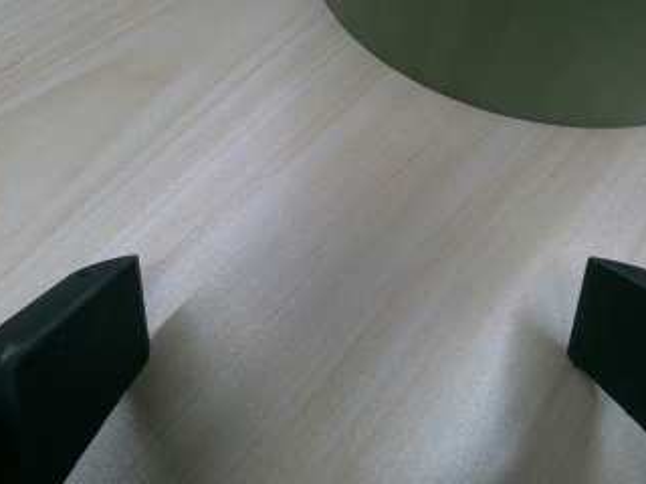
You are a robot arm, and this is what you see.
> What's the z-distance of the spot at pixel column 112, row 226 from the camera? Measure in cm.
The spot at pixel column 112, row 226 sits 11.0 cm from the camera.
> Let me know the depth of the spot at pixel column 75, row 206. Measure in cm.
In this image, the depth of the spot at pixel column 75, row 206 is roughly 11.3 cm.
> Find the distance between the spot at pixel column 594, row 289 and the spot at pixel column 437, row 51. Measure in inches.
Straight-line distance, the spot at pixel column 594, row 289 to the spot at pixel column 437, row 51: 2.9 in.
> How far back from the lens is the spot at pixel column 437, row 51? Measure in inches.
From the viewpoint of this photo, the spot at pixel column 437, row 51 is 4.7 in away.
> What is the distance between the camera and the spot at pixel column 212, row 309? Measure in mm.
In camera coordinates, the spot at pixel column 212, row 309 has a depth of 101 mm.
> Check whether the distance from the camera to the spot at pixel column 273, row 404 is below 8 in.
Yes
